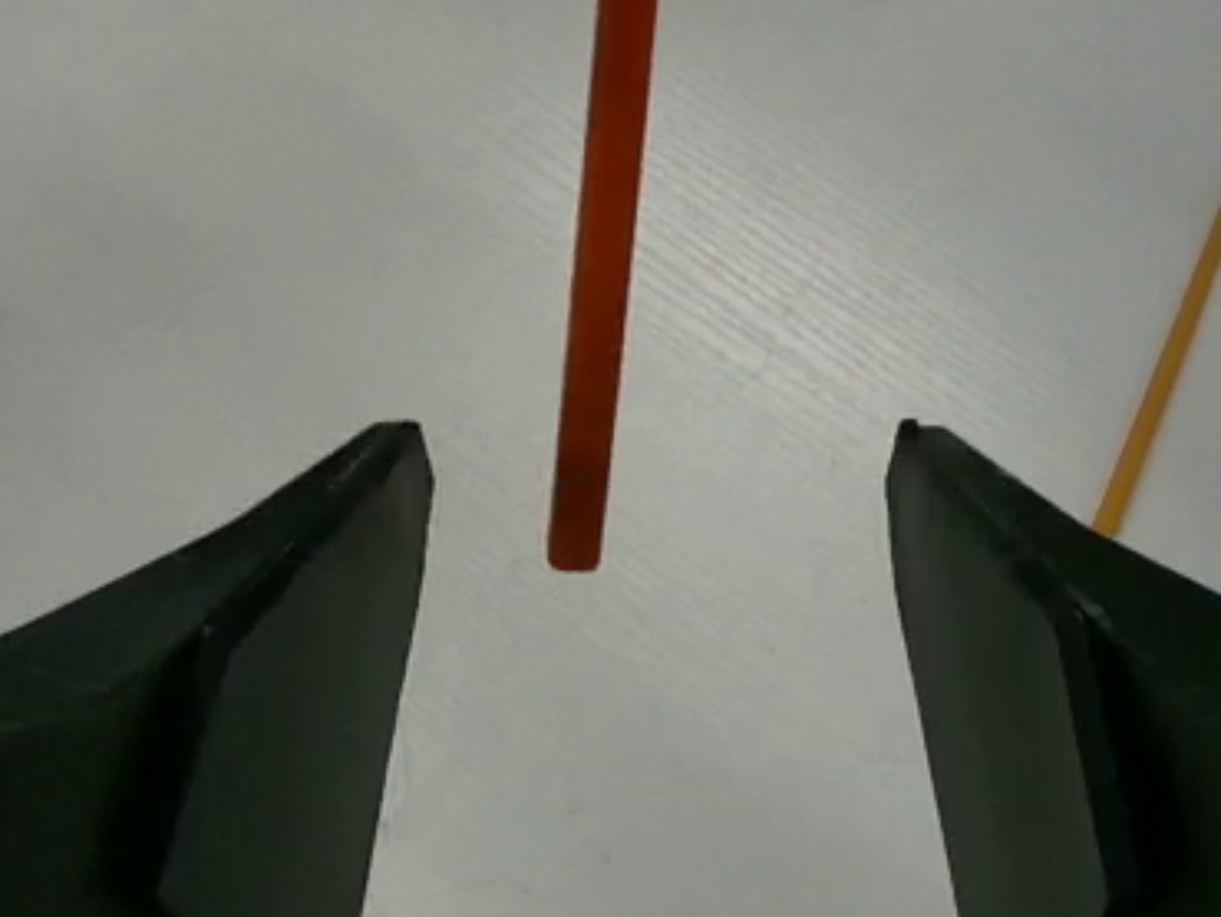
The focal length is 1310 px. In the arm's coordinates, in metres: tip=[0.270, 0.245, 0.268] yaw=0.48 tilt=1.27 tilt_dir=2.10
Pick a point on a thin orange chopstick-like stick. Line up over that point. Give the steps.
Thin orange chopstick-like stick: at (1130, 470)
Spot straight below the gripper: (811, 684)
Gap right in the image ≈ 0.099 m
Gap up in the image ≈ 0.060 m
Image right, in the arm's axes = (cos(yaw), sin(yaw)) = (cos(0.48), sin(0.48)) = (0.887, 0.462)
Image up, in the arm's axes = (-sin(yaw), cos(yaw)) = (-0.462, 0.887)
Move = gap right × image right + gap up × image up = 0.099 × (0.887, 0.462) + 0.060 × (-0.462, 0.887) = (0.060, 0.099) m
Goal = tip + move = (0.270, 0.245) + (0.060, 0.099) = (0.330, 0.344) m
Length of the move = √(0.060² + 0.099²) = 0.116 m
Lined up before moving (within 0.02 m)? 0.116 ≥ 0.02, so no
